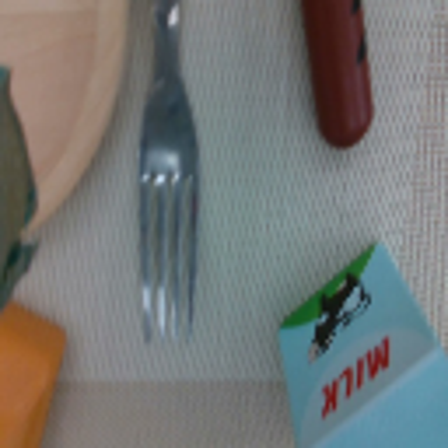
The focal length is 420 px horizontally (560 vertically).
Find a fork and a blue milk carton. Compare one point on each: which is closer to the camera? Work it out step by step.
Fork: pixel (162, 176), depth ≈ 15.5 cm
Blue milk carton: pixel (365, 358), depth ≈ 13.0 cm
Comparison: 13.0 < 15.5
Closer to the camera: blue milk carton
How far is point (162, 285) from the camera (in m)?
0.17
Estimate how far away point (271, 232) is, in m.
0.16
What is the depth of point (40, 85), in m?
0.15
